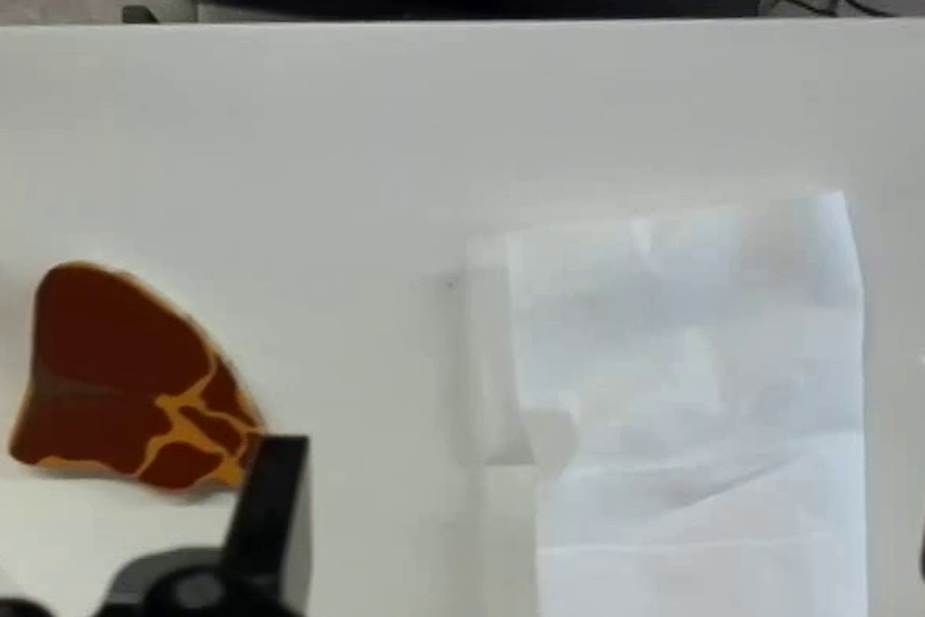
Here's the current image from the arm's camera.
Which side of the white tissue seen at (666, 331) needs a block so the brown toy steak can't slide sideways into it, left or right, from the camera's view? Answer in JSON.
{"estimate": "left"}

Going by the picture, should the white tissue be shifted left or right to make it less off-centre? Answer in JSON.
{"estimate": "left"}

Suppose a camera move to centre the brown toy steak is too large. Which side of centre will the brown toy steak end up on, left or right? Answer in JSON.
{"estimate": "right"}

